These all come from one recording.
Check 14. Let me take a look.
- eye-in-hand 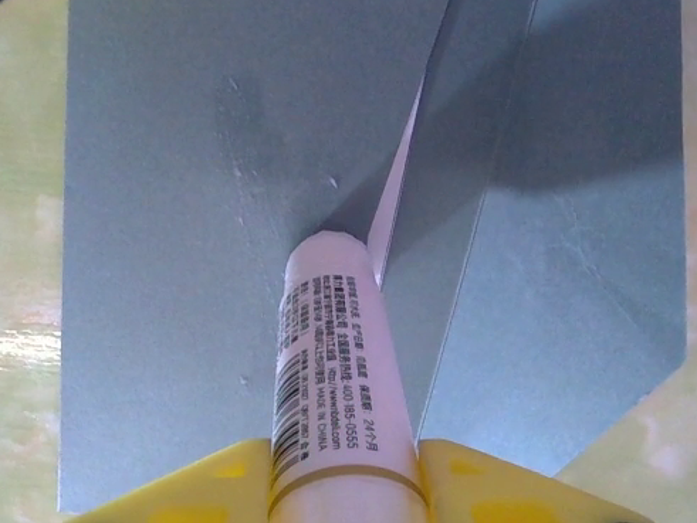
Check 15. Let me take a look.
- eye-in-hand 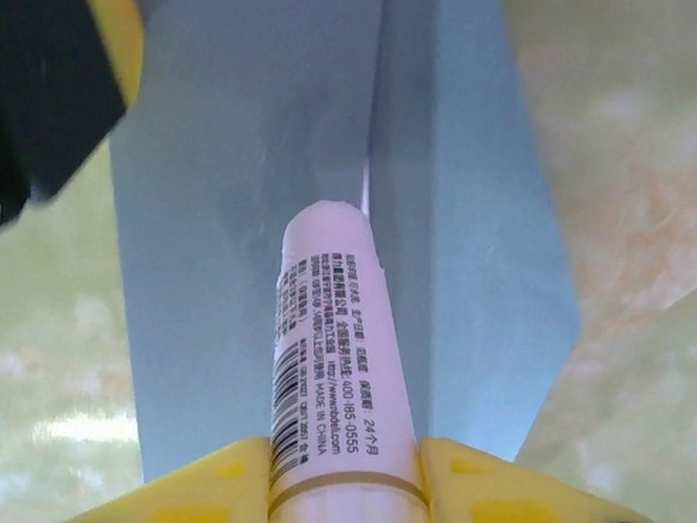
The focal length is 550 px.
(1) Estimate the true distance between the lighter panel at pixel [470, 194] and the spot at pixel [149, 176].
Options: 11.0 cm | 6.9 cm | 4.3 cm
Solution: 11.0 cm
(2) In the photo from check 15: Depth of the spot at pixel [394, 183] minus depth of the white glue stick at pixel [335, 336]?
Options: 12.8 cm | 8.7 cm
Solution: 8.7 cm
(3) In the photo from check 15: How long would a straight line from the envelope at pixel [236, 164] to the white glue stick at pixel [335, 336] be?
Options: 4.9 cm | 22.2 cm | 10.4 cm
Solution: 10.4 cm
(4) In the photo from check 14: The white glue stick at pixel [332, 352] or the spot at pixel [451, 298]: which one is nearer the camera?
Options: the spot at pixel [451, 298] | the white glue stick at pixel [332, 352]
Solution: the white glue stick at pixel [332, 352]
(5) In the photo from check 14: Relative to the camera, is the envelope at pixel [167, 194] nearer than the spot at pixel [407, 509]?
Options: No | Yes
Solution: No
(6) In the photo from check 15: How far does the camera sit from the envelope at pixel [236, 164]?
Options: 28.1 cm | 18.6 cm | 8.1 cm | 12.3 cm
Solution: 18.6 cm
